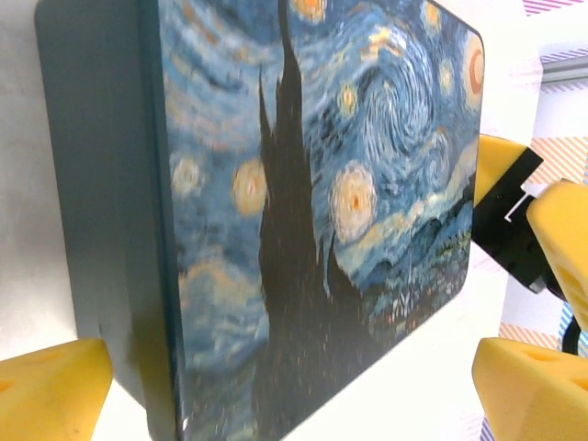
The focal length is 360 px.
How far is the Starry Night tin at pixel (x=303, y=211) from where the fingertips are? [millimetres]
Answer: 38 millimeters.
